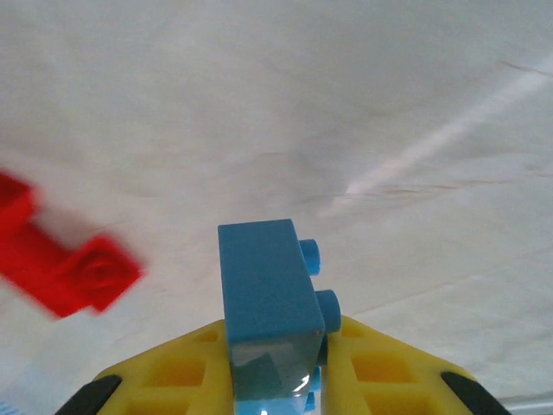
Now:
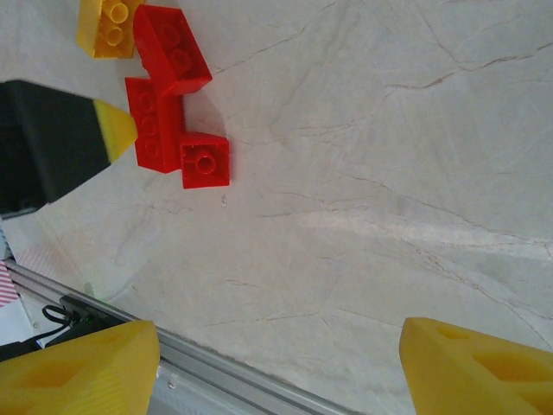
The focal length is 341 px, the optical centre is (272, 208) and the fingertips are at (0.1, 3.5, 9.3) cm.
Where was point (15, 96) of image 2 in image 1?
out of view
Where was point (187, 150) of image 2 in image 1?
[72, 275]
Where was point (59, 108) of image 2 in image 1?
out of view
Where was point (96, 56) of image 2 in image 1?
out of view
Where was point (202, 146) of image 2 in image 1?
[86, 257]
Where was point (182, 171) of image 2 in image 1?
[80, 301]
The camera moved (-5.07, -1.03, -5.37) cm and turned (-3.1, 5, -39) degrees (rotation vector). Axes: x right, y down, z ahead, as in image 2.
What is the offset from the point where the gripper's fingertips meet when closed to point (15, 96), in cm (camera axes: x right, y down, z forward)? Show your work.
Same point in image 1: out of view, so can't triangulate
Depth by eye ≈ 15.4 cm
Right of the camera = (x − centre x) × depth / focal length = (15 − 272) × 15.4 / 341 = -11.6 cm
Down from the camera = (y − centre y) × depth / focal length = (96 − 208) × 15.4 / 341 = -5.1 cm
Offset = (right, down, depth) − fingertips = (-11.6, -5.1, 15.4) − (0.1, 3.5, 9.3) = (-11.7, -8.6, 6.1) cm
Between the fingers? no
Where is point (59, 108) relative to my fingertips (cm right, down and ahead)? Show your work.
Same point in image 1: out of view, so can't triangulate
Depth by eye ≈ 16.6 cm
Right of the camera = (x − centre x) × depth / focal length = (59 − 272) × 16.6 / 341 = -10.4 cm
Down from the camera = (y − centre y) × depth / focal length = (108 − 208) × 16.6 / 341 = -4.9 cm
Offset = (right, down, depth) − fingertips = (-10.4, -4.9, 16.6) − (0.1, 3.5, 9.3) = (-10.5, -8.4, 7.3) cm
Between the fingers? no
